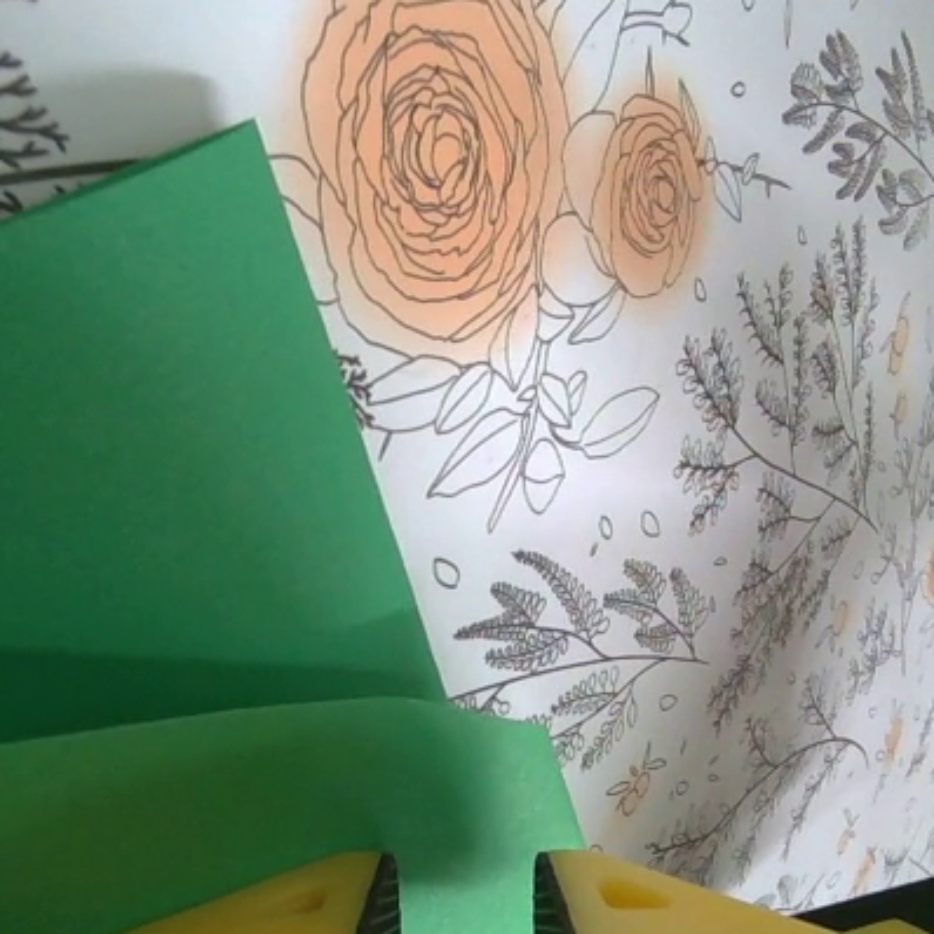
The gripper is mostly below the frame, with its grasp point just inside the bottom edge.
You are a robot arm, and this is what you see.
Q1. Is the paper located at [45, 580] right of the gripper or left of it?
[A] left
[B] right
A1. A

